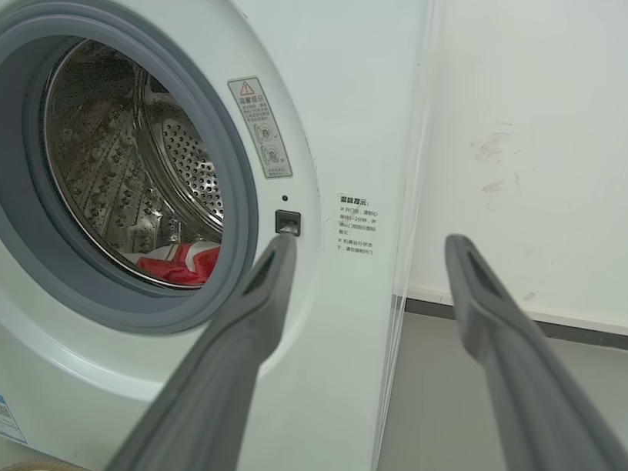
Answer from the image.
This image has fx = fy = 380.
> What's the distance to the white wall seen at (x=567, y=142) from the camera position? In inches, please.
Approximately 29.1 inches
> Pixel (x=414, y=126) and pixel (x=359, y=248): which of them is farther from the lens?
Pixel (x=359, y=248)
> Please tell me the depth of pixel (x=88, y=265) as seen from the camera. In inches, please.
Approximately 20.8 inches
